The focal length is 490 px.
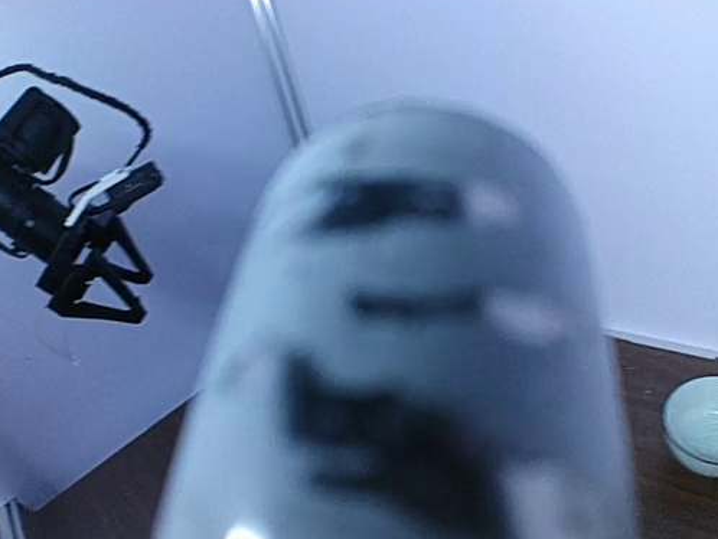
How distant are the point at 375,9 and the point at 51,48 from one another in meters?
0.461

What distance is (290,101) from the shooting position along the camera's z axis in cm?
80.8

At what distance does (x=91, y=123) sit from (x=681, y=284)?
31.80 inches

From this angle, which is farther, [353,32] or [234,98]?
[234,98]

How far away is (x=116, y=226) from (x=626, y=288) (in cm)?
57.6

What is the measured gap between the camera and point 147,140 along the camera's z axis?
26.80 inches

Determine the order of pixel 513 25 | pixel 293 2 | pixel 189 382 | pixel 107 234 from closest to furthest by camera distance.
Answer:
pixel 107 234, pixel 513 25, pixel 293 2, pixel 189 382

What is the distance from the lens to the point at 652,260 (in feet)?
1.650

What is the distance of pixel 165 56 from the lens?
2.220 feet

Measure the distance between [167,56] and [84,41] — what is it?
140 millimetres

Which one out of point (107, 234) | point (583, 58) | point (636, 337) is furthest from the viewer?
point (636, 337)

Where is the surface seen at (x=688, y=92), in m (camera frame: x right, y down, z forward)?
(0.329, -0.182, 0.393)

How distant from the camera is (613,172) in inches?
19.47

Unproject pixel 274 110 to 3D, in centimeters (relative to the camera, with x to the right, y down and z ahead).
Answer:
(-15.2, -28.4, 83.5)

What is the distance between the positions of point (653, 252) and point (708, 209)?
0.089 metres

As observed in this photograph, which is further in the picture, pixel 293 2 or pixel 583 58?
pixel 293 2

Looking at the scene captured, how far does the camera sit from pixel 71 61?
57.3 cm

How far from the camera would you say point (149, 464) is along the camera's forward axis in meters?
0.581

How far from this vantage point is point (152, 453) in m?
0.601

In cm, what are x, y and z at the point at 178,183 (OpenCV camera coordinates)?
(-28.6, -13.5, 72.9)

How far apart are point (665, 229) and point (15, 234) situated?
26.14 inches

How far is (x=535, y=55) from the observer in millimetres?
493
